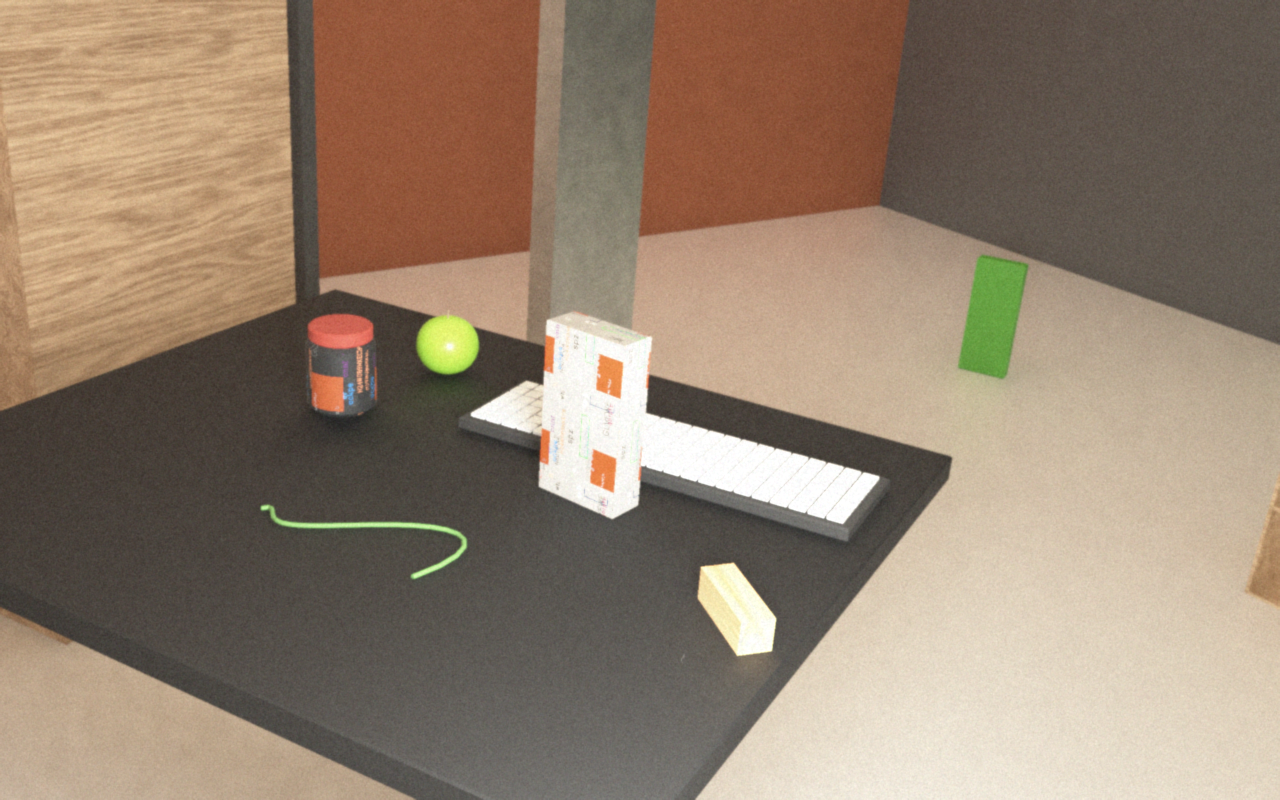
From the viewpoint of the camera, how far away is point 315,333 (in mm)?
1368

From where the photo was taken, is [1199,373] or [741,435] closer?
[741,435]

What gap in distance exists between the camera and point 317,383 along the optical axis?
1.385m

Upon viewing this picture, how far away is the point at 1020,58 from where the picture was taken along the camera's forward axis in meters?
4.716

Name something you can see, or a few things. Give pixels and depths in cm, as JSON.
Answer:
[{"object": "box", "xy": [594, 412], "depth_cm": 121.3}]

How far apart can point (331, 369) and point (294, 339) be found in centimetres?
25.0

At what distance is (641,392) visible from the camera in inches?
47.71

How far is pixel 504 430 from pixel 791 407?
207.2cm

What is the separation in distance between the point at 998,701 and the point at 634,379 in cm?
133.4

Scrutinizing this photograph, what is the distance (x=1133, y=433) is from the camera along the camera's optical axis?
3381 millimetres

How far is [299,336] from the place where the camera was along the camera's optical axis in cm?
160.9

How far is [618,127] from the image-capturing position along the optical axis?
8.399 ft

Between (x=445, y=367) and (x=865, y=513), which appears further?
(x=445, y=367)

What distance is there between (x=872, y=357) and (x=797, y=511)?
256.8 cm

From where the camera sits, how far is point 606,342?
3.874 feet

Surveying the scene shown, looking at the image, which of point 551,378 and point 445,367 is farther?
point 445,367

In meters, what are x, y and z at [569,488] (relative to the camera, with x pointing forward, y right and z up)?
(1.261, -0.067, -0.085)

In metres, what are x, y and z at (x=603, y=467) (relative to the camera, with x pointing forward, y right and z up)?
(1.225, -0.034, -0.063)
